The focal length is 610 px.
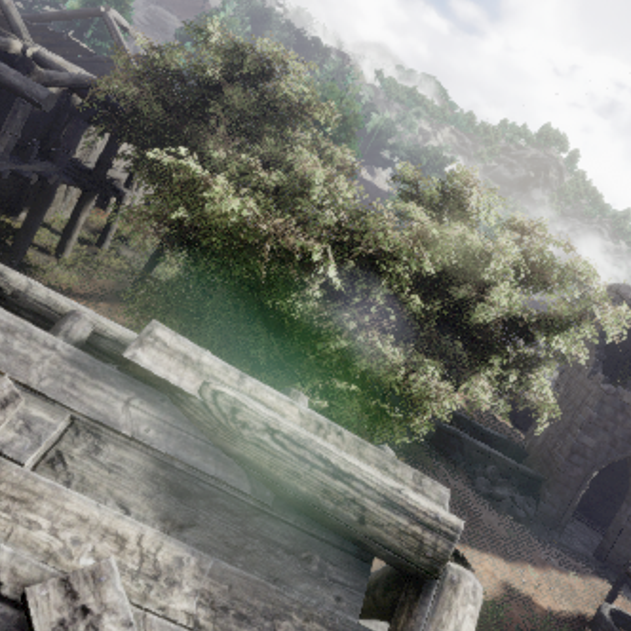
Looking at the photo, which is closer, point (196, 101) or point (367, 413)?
point (367, 413)

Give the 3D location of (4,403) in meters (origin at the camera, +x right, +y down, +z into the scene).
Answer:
(-1.63, 0.46, 3.70)

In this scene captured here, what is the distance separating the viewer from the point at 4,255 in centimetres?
1984

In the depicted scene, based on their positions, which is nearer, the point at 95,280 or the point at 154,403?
the point at 154,403

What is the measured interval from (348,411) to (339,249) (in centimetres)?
275

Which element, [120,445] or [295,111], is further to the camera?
[295,111]

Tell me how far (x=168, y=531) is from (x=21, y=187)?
858 inches

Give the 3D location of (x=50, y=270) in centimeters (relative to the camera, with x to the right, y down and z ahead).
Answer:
(-822, -153, 2130)

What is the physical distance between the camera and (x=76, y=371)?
13.1ft

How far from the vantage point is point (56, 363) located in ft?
13.1

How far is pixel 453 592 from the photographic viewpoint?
356 centimetres

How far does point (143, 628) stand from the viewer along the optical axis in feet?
10.4

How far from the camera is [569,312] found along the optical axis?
13.4 metres

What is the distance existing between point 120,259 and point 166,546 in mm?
21938

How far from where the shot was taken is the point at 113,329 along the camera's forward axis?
4.41m

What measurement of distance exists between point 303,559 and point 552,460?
21.3 metres

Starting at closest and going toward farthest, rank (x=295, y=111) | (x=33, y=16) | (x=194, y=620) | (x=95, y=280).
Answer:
(x=194, y=620) < (x=295, y=111) < (x=95, y=280) < (x=33, y=16)

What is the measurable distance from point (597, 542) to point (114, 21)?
31.1 meters

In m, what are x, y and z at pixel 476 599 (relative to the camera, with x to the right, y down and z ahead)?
(0.99, 1.69, 3.62)

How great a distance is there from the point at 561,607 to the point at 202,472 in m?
16.0

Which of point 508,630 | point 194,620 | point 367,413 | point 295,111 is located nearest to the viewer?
point 194,620

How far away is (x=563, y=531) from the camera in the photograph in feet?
71.5

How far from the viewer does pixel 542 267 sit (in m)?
15.4
